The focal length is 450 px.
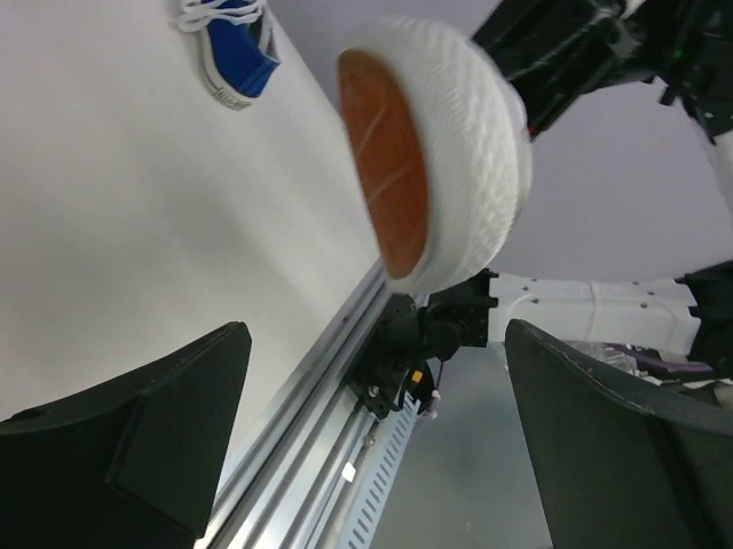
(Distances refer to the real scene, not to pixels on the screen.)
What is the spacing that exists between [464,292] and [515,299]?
0.173ft

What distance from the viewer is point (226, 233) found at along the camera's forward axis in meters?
0.431

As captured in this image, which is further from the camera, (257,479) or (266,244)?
(266,244)

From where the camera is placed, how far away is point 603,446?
0.276 ft

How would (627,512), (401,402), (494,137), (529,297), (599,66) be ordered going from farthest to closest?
1. (401,402)
2. (529,297)
3. (599,66)
4. (494,137)
5. (627,512)

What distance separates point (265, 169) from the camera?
51.5 cm

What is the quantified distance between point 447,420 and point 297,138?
1.413ft

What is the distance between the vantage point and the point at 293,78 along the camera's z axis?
642mm

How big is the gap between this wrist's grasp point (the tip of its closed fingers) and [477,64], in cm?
12.0

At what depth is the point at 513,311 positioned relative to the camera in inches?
17.89

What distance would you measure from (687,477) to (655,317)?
421mm

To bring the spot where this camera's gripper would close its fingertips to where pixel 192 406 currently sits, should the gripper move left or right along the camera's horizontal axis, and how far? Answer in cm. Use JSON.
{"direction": "left", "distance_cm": 4.4}

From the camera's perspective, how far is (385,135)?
0.671ft

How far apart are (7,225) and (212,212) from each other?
0.546ft

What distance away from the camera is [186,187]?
1.360 feet

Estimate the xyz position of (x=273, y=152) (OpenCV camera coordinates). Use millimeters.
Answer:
(-119, -148, 537)

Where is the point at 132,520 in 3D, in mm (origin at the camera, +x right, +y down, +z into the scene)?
(-44, 45, 81)

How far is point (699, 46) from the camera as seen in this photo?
27.6 cm

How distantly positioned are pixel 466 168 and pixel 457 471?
0.509 metres

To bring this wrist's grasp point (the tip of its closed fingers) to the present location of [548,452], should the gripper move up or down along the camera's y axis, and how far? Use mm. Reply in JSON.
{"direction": "down", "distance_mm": 26}

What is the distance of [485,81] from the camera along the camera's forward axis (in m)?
0.182

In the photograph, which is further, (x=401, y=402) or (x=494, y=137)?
(x=401, y=402)

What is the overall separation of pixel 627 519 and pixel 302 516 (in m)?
0.359

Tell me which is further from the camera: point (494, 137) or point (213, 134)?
point (213, 134)

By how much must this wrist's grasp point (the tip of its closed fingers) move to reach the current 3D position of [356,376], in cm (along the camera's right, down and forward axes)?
(-1.8, 9.2, 34.1)

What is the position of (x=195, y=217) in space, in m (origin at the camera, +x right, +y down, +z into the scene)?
(-0.163, -0.053, 0.409)

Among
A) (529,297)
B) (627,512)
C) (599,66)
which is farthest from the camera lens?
(529,297)
